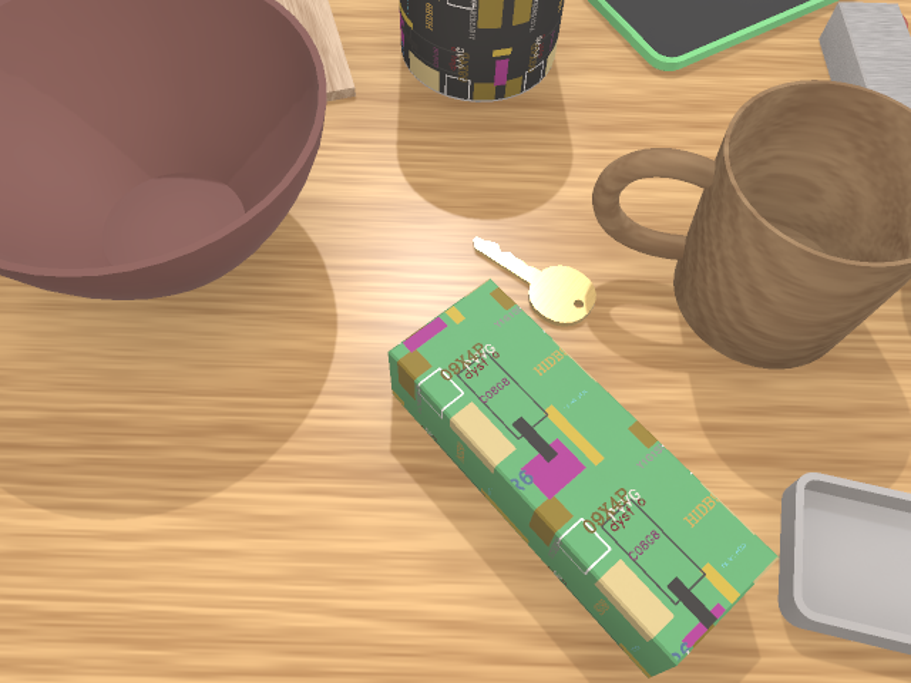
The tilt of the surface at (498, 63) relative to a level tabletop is 90 degrees.
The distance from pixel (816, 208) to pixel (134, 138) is 28cm.
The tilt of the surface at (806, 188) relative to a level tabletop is 87 degrees.
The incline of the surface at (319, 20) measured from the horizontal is 0 degrees.
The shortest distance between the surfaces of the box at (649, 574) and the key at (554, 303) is 2cm.
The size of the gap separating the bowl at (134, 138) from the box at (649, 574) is 6cm.
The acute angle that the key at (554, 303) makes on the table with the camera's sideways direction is 29 degrees.
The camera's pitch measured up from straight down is 29 degrees.
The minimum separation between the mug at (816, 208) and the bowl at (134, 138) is 10cm.
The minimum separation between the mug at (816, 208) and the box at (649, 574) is 5cm.
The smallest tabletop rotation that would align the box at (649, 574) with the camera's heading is 43 degrees.
